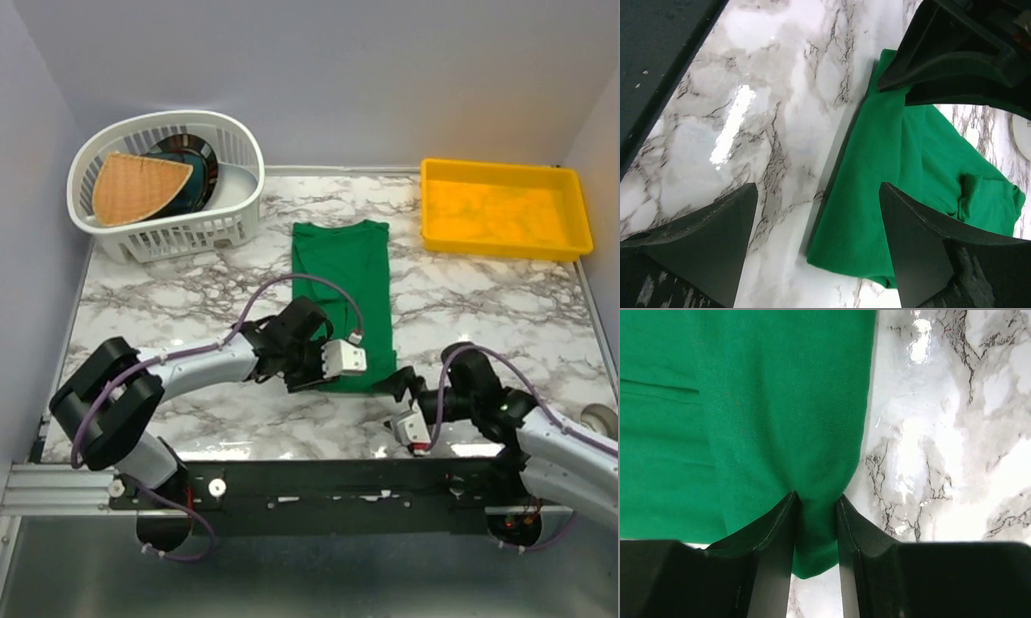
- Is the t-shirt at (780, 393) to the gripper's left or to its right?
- Left.
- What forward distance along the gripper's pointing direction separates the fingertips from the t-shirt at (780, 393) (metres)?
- 0.033 metres.
